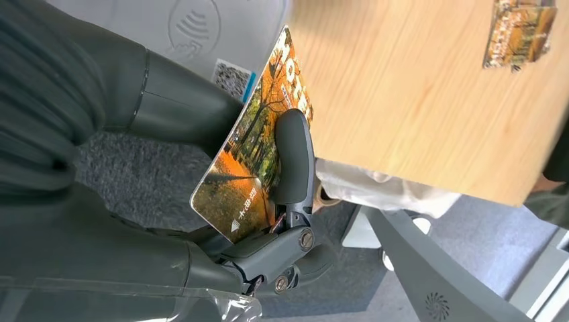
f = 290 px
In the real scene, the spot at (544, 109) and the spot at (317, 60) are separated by 0.337 metres, point to point.
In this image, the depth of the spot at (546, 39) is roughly 0.308 metres.
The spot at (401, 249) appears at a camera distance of 1.123 metres.
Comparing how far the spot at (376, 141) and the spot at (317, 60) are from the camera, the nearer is the spot at (317, 60).
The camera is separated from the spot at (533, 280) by 2.327 metres.
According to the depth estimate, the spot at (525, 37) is 0.293 metres from the camera.
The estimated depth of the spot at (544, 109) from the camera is 0.362 metres.
